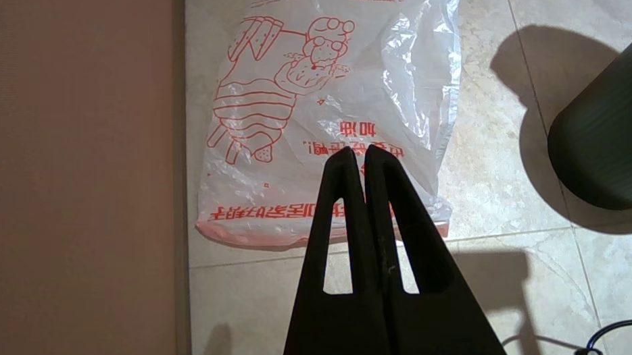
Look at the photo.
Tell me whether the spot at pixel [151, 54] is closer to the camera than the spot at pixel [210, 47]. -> Yes
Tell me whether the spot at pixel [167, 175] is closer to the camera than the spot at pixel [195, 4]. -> Yes
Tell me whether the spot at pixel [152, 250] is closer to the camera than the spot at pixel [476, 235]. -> Yes
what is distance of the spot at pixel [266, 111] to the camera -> 25.8 inches
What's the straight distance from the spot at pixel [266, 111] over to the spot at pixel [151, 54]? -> 7.1 inches
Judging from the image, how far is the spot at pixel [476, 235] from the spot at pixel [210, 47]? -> 22.2 inches
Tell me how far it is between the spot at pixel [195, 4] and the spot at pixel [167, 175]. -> 14.4 inches
